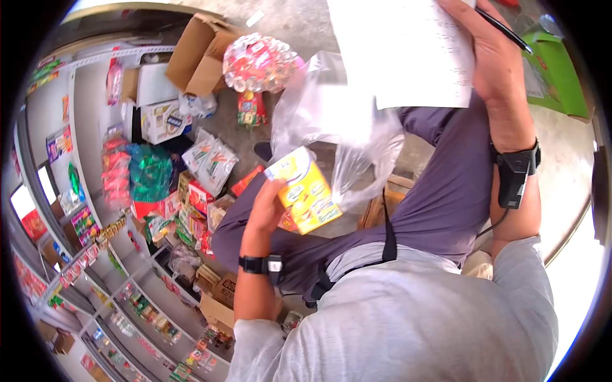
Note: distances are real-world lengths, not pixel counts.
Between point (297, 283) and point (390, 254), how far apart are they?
0.876 feet

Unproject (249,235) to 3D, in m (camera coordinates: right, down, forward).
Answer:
(-0.117, 0.078, 0.380)

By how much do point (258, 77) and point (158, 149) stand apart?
757mm

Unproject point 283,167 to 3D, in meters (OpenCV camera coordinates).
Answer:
(-0.048, -0.056, 0.380)

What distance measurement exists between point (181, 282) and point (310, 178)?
2.39 metres

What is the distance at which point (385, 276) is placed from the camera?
0.907 feet

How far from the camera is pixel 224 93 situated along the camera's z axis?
785 millimetres

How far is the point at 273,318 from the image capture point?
14.62 inches

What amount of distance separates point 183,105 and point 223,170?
1.322 feet

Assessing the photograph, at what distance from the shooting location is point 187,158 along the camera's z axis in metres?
0.97

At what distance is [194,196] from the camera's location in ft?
3.41

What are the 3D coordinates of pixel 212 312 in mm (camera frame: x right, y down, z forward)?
(-823, 997, 1334)

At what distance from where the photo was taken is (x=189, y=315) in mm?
1818

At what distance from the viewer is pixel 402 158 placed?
699mm

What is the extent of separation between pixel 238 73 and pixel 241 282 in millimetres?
533

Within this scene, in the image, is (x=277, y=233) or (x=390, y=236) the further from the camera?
(x=277, y=233)

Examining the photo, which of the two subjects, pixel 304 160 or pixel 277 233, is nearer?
pixel 304 160

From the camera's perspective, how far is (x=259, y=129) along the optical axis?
0.83 metres

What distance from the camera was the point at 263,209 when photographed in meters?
0.38

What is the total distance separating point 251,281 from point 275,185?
0.20m
